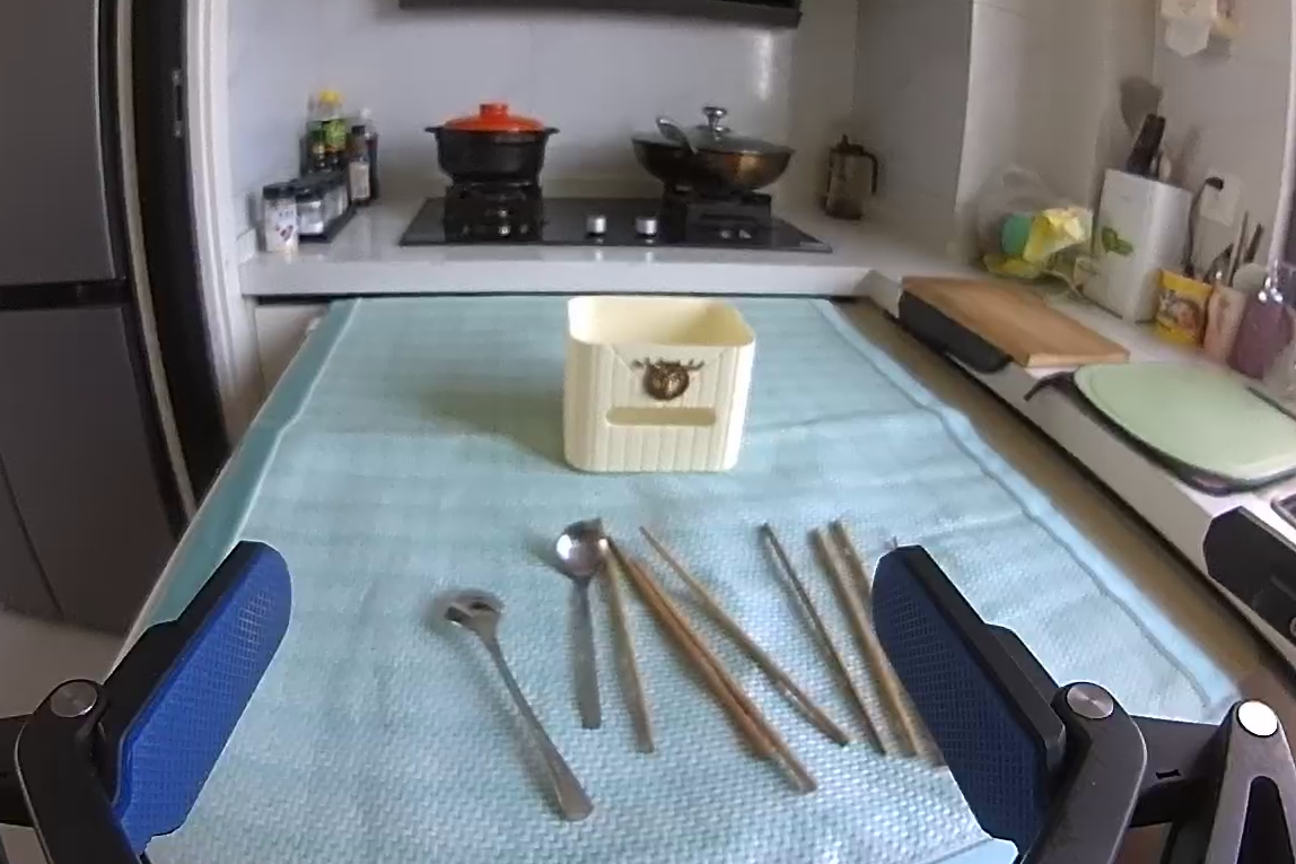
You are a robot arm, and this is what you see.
> If the camera turned toward the pale blue woven cloth at (371, 835) and badly overshot, from which edge of the view would the pale blue woven cloth at (371, 835) leave, right or left?
right
> To spot the pale blue woven cloth at (371, 835) near the beginning of an edge-to-edge sweep of the photo, should the sweep begin at the left or right edge?
left
